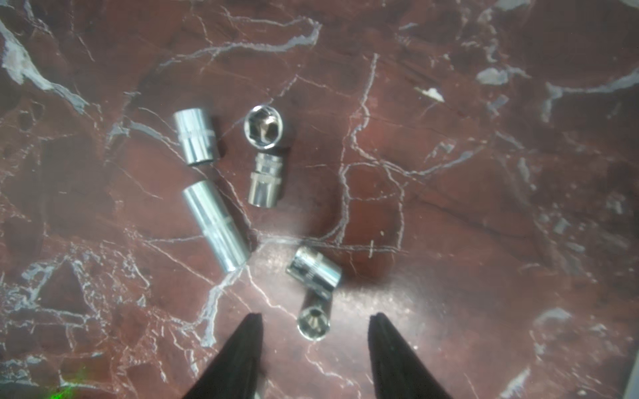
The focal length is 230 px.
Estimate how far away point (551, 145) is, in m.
0.10
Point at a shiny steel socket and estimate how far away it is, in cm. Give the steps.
Location: (203, 197)
Edges: (195, 183), (239, 267)
Size in the image = √((239 - 195)² + (267 - 183)²) = 95 px
Actual size ≈ 4.7 cm
Distance = focal length · actual size / size in the image = 230 · 4.7 / 95 = 11.4 cm
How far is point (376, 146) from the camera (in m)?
0.12
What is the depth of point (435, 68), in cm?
10.8
